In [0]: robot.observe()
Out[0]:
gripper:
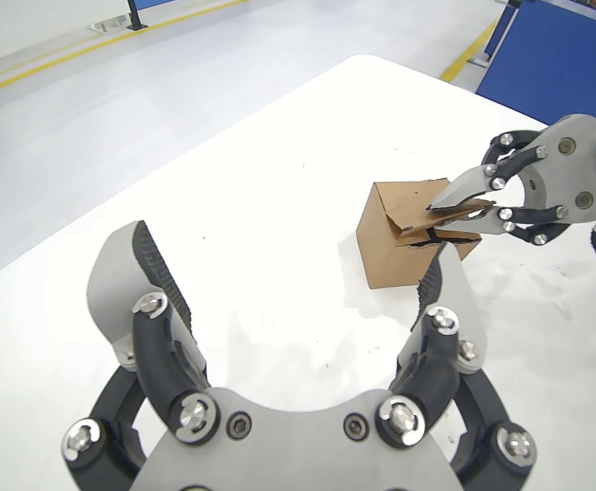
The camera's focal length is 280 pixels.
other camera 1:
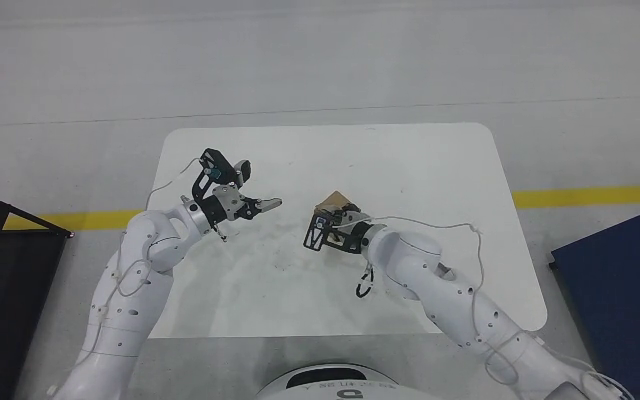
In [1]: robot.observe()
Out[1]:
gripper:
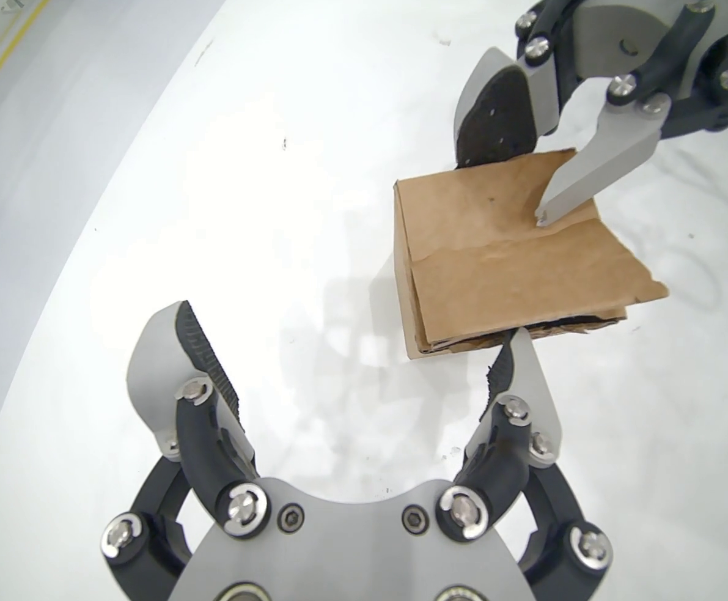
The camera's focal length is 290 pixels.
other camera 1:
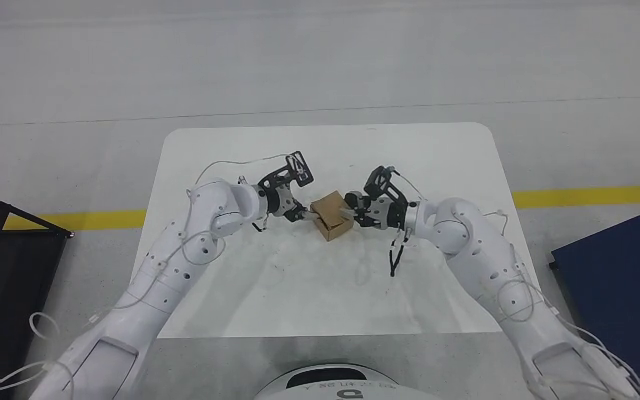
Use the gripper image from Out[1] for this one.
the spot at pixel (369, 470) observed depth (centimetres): 18.4
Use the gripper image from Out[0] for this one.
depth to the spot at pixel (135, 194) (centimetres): 34.4
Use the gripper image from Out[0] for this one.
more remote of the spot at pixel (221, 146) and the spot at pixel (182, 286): spot at pixel (221, 146)
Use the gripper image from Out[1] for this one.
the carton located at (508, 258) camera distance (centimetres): 11.8
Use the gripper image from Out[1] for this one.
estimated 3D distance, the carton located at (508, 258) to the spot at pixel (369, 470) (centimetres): 15.2
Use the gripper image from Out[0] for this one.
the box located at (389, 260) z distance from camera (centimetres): 25.2
